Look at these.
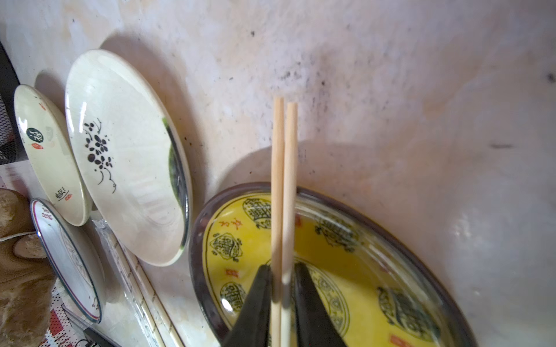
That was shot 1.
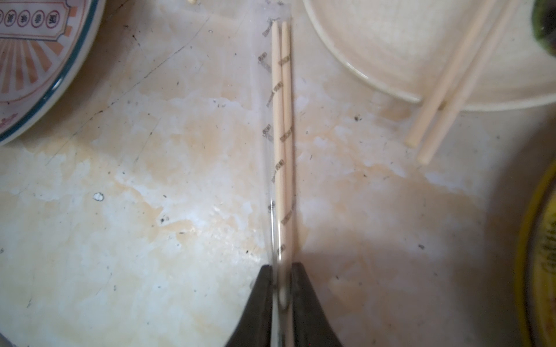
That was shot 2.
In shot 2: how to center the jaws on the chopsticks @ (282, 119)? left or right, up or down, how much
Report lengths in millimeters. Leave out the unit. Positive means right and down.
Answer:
+1, -64
